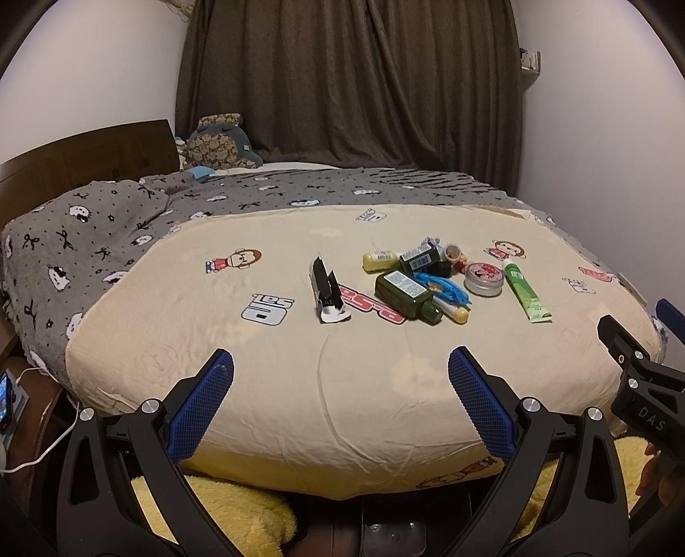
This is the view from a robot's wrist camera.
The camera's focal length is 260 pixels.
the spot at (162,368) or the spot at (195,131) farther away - The spot at (195,131)
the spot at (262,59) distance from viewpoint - 127 centimetres
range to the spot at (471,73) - 125 centimetres
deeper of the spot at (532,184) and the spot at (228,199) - The spot at (532,184)
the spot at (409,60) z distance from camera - 127 centimetres
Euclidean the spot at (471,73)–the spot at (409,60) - 44 centimetres
